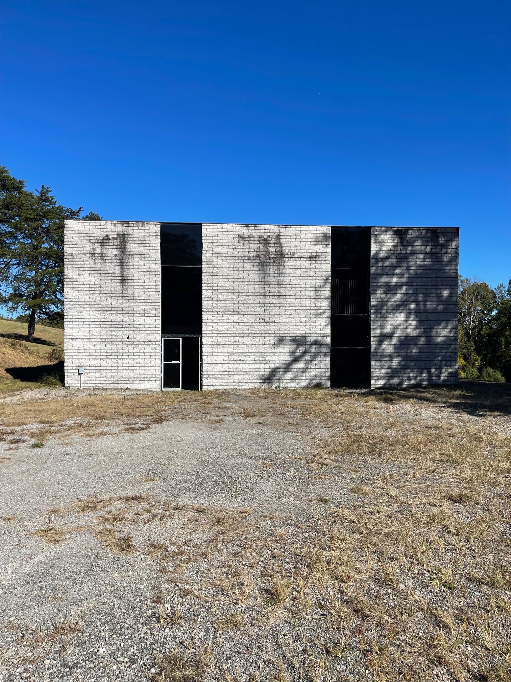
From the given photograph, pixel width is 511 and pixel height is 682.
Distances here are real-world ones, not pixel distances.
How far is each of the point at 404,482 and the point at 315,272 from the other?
521 inches

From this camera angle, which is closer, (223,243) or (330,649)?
(330,649)

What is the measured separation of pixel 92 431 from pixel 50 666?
7.17 metres

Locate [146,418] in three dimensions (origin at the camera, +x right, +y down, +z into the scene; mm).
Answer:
(-3016, 2143, 10945)

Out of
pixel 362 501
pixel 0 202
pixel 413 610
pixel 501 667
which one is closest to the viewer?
pixel 501 667

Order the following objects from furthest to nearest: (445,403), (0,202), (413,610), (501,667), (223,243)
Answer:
(0,202)
(223,243)
(445,403)
(413,610)
(501,667)

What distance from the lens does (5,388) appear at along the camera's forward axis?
651 inches

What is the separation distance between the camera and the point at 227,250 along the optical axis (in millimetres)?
17562

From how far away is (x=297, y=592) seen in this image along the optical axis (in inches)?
125

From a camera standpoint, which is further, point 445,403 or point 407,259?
point 407,259

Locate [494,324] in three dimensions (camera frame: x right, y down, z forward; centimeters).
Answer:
(2156, -151, 3550)

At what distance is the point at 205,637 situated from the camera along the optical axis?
2.68 meters

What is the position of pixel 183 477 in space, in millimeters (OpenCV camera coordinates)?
(-1106, 2091, 6047)

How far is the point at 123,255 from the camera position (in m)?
17.2

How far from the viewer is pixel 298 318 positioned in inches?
702

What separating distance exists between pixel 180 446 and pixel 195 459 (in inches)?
39.2

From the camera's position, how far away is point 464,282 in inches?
2137

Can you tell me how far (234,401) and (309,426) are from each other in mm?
5021

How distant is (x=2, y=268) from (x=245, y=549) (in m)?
38.3

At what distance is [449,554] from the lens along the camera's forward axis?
3783 mm

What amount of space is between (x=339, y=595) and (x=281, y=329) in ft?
48.5

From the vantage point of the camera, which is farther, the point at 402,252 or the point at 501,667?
the point at 402,252

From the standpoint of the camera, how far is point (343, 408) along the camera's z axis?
1252cm
